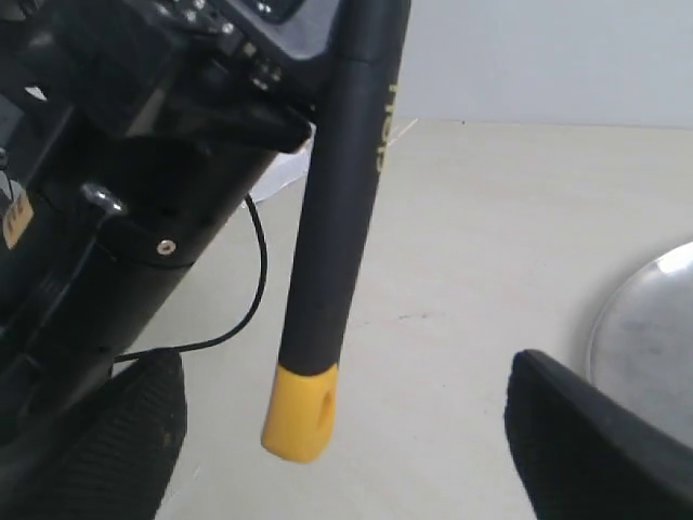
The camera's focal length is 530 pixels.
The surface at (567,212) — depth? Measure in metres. Somewhere near 0.581 m.
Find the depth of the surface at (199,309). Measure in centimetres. Close to 87.4 cm.
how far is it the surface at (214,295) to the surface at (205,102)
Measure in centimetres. Estimated: 76.3 cm.
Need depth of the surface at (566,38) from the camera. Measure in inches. That's 24.3 in.
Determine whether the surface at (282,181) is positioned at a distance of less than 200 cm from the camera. yes
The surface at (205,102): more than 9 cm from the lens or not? yes
